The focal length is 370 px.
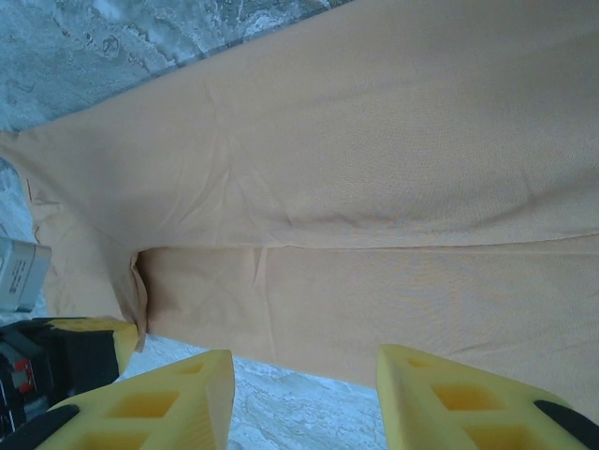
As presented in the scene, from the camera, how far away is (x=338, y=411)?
0.805ft

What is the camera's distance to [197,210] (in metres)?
0.270

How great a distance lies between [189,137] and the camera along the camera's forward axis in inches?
10.09

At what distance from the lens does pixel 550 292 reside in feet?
0.529

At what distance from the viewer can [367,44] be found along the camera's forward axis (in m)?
0.177

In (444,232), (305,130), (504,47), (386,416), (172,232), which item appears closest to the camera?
(386,416)

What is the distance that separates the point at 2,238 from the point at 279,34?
0.659ft

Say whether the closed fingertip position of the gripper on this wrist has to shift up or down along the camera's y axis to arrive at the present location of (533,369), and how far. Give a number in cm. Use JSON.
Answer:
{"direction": "down", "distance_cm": 3.3}

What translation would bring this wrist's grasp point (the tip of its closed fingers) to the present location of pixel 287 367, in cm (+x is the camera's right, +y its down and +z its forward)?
(-1.0, 6.6, 16.7)

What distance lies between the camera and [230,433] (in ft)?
1.046

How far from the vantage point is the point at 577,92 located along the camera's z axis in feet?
0.459

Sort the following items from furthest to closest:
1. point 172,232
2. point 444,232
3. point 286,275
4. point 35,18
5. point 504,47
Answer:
point 35,18 > point 172,232 > point 286,275 > point 444,232 > point 504,47

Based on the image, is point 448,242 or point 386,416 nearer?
point 386,416

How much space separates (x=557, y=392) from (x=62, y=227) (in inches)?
17.59

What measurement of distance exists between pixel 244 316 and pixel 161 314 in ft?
0.343

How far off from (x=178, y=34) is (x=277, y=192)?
126 mm

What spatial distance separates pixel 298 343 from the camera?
0.249 meters

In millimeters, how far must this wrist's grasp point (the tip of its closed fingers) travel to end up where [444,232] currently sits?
115

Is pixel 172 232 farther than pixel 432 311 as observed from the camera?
Yes

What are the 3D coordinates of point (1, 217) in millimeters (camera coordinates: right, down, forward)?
(-397, -10, 479)

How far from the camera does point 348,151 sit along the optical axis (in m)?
0.196

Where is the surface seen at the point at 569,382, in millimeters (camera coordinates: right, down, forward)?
(123, 72, 166)

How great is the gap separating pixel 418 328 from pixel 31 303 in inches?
9.26

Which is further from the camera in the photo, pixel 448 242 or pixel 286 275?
pixel 286 275

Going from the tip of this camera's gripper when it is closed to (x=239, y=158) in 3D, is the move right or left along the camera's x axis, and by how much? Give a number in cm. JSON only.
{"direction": "left", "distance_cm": 4.1}

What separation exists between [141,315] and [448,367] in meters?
0.317

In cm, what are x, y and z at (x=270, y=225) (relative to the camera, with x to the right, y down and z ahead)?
(-1.9, 0.0, 23.6)
